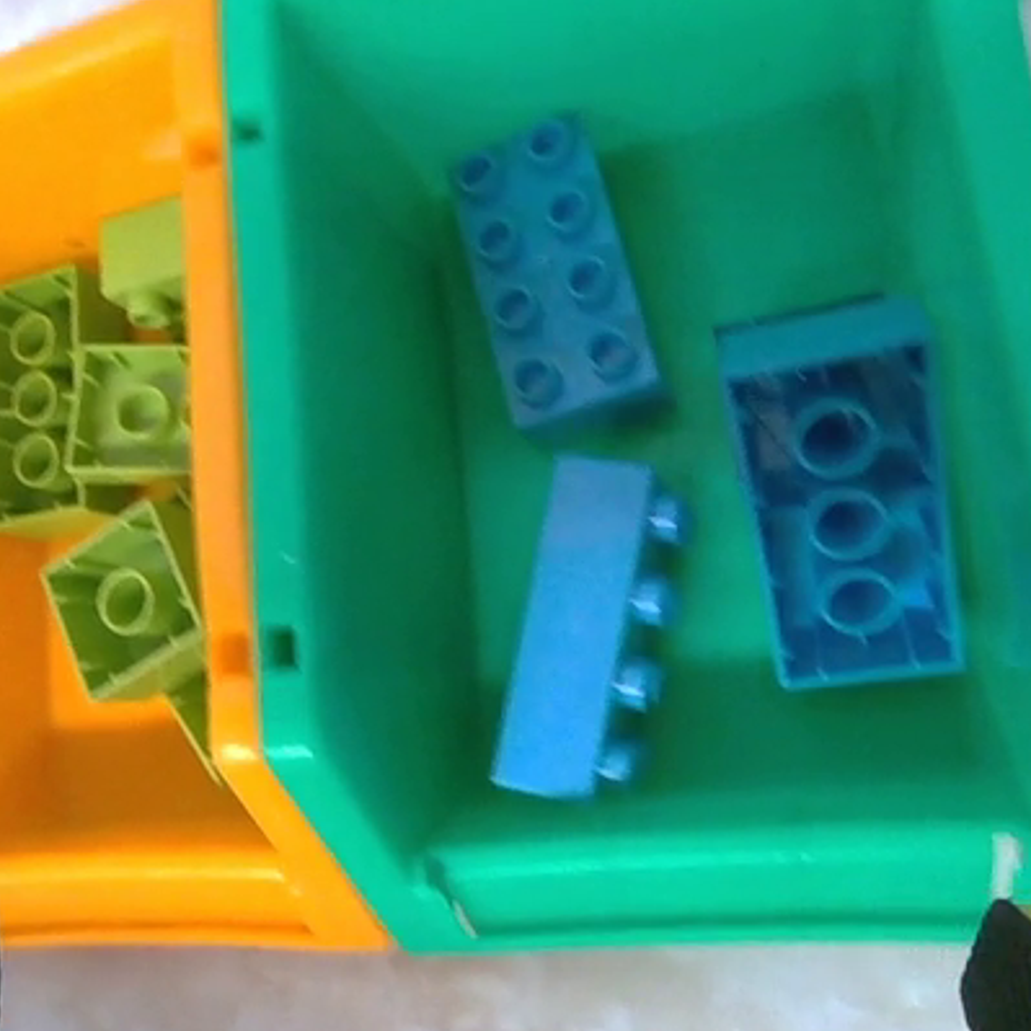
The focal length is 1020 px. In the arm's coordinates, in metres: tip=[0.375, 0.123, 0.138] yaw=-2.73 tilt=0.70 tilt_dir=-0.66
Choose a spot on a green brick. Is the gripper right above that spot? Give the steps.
Green brick: at (122, 590)
Going straight down, the gripper lands at: (655, 855)
Error right in the picture ≈ -0.110 m
Error up in the picture ≈ 0.050 m
Picture right, in the arm's axes = (cos(yaw), sin(yaw)) = (cos(-2.73), sin(-2.73)) = (-0.916, -0.400)
Picture up, in the arm's axes = (-sin(yaw), cos(yaw)) = (0.400, -0.916)
Move = error right * picture right + error up * picture up = -0.110 * (-0.916, -0.400) + 0.050 * (0.400, -0.916) = (0.121, -0.002) m
Goal = tip + move = (0.375, 0.123) + (0.121, -0.002) = (0.496, 0.121) m
Distance to move = sqrt(0.121^2 + (-0.002)^2) = 0.121 m
Lined up (within 0.02 m)? 0.121 >= 0.02, so no
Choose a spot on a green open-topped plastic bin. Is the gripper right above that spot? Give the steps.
Green open-topped plastic bin: at (812, 117)
Going straight down, the gripper lands at: (655, 855)
Error right in the picture ≈ 0.030 m
Error up in the picture ≈ 0.149 m
Picture right, in the arm's axes = (cos(yaw), sin(yaw)) = (cos(-2.73), sin(-2.73)) = (-0.916, -0.400)
Picture up, in the arm's axes = (-sin(yaw), cos(yaw)) = (0.400, -0.916)
Move = error right * picture right + error up * picture up = 0.030 * (-0.916, -0.400) + 0.149 * (0.400, -0.916) = (0.032, -0.148) m
Goal = tip + move = (0.375, 0.123) + (0.032, -0.148) = (0.407, -0.025) m
Distance to move = sqrt(0.032^2 + (-0.148)^2) = 0.151 m
Lined up (within 0.02 m)? 0.151 >= 0.02, so no
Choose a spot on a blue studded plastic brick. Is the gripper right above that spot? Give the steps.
Blue studded plastic brick: at (536, 215)
Going straight down, the gripper lands at: (655, 855)
Error right in the picture ≈ -0.025 m
Error up in the picture ≈ 0.128 m
Picture right, in the arm's axes = (cos(yaw), sin(yaw)) = (cos(-2.73), sin(-2.73)) = (-0.916, -0.400)
Picture up, in the arm's axes = (-sin(yaw), cos(yaw)) = (0.400, -0.916)
Move = error right * picture right + error up * picture up = -0.025 * (-0.916, -0.400) + 0.128 * (0.400, -0.916) = (0.074, -0.107) m
Goal = tip + move = (0.375, 0.123) + (0.074, -0.107) = (0.449, 0.016) m
Distance to move = sqrt(0.074^2 + (-0.107)^2) = 0.130 m
Lined up (within 0.02 m)? 0.130 >= 0.02, so no
